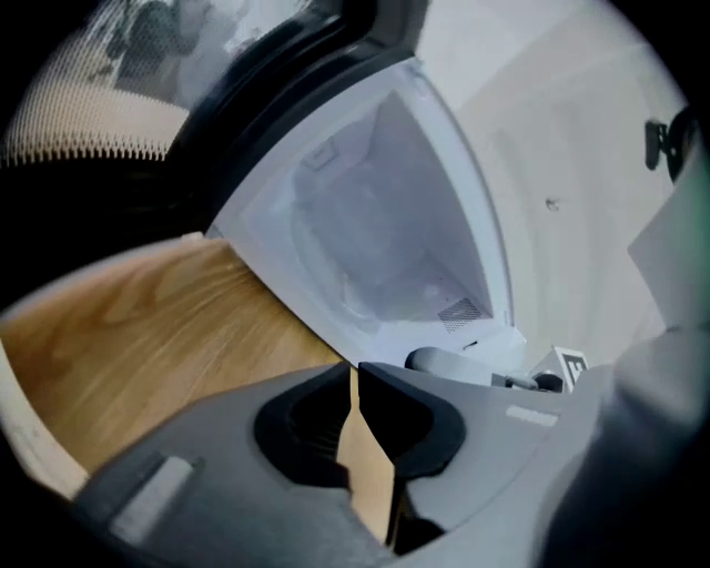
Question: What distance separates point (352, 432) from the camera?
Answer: 15.9 cm.

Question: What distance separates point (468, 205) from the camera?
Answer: 13.4 cm.

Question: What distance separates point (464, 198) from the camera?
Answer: 13.0 cm.

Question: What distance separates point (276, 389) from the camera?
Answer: 6.6 cm.

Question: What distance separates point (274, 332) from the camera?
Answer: 16.2 cm.

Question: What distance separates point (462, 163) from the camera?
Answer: 11.3 cm.

